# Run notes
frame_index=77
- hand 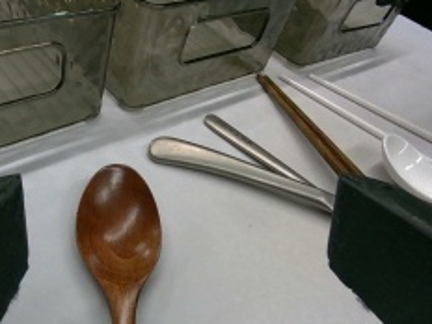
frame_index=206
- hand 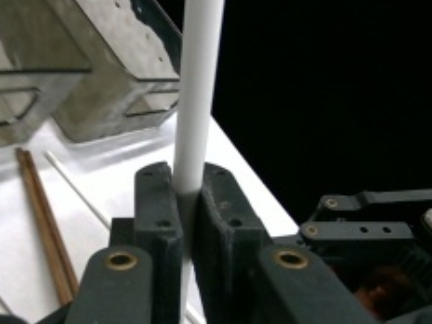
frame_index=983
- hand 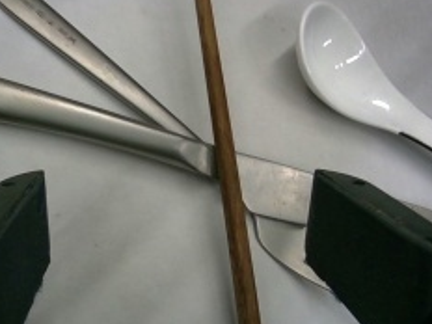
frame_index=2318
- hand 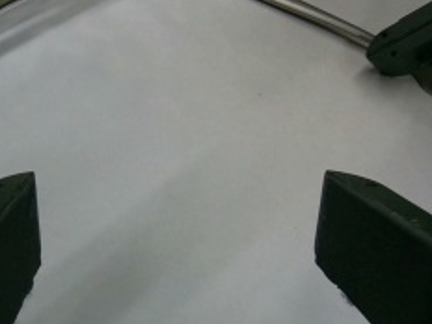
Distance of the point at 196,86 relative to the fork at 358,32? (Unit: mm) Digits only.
104

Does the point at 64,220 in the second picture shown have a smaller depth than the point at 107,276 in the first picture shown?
No

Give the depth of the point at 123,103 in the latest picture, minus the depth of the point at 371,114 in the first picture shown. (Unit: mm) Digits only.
-190

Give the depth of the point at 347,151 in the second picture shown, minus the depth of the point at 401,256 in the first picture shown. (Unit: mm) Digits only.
911

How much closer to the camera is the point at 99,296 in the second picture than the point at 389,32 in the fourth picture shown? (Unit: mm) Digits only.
151

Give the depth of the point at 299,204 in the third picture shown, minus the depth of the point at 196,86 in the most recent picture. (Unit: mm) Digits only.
-28

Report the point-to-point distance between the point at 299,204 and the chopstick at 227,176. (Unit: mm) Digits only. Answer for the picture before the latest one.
31

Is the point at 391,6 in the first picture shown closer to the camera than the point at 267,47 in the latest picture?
No

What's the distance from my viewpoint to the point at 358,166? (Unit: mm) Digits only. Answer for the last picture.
196

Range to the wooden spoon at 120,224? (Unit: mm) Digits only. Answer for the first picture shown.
186

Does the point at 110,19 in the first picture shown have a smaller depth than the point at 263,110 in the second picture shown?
Yes

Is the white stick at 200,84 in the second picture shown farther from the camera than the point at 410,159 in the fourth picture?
No

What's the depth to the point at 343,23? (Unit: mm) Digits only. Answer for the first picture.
377

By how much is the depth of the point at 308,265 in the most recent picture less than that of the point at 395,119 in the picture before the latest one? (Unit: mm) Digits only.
26

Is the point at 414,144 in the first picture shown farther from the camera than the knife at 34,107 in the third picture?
Yes

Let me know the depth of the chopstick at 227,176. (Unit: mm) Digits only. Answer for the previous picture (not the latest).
154

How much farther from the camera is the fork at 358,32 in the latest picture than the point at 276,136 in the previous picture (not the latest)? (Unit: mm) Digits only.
59

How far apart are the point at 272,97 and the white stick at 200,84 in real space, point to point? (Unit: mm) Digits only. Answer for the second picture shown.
956

